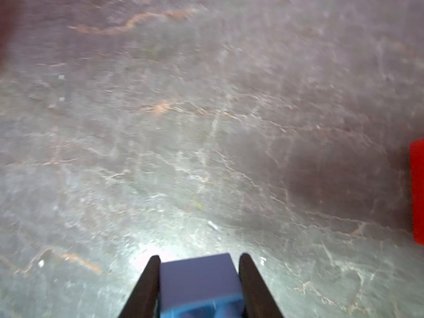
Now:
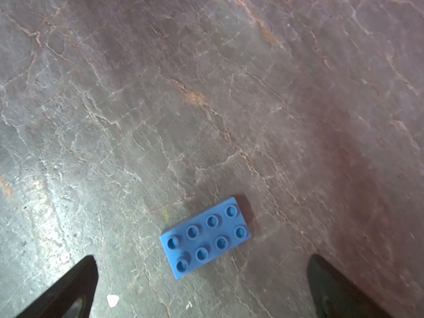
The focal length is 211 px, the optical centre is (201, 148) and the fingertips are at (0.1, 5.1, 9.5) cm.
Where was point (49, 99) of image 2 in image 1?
[81, 191]
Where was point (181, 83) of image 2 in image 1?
[146, 107]
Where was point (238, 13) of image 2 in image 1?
[149, 23]
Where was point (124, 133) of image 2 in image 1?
[135, 173]
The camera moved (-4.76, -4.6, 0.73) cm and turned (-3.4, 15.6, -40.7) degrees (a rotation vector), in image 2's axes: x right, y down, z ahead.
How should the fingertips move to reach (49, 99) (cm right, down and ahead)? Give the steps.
Match in image 1: (81, 191)
Lens distortion: small, but non-square pixels can throw off triangulation
Depth by eye: about 18.2 cm
Right of the camera: about -13.2 cm
Down from the camera: about -4.0 cm
Offset = (right, down, depth) - fingertips = (-13.2, -4.0, 18.2) - (0.1, 5.1, 9.5) = (-13.3, -9.1, 8.7) cm
Would the fingertips close on that exact spot? no
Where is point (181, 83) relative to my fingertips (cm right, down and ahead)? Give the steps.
Match in image 1: (146, 107)
Lens distortion: small
Without the rotation = (146, 107) rotated by (3.4, -15.6, 40.7) degrees = (133, 41)
Shift in x = 133 - 181 = -48 px
Pixels from centre = 133 - 201 = -68 px
Depth = (focal length * move right - pixels from centre * move ahead) / shift = (211 * (-4.76) - (-68) * 0.73) / (-48) = (-1004.36 - (-49.64)) / (-48) = -954.72 / (-48) = 19.9 cm
Right of the camera: about -1.9 cm
Down from the camera: about -5.7 cm
Offset = (right, down, depth) - fingertips = (-1.9, -5.7, 19.9) - (0.1, 5.1, 9.5) = (-2.0, -10.8, 10.4) cm
Would the fingertips close on that exact spot? no
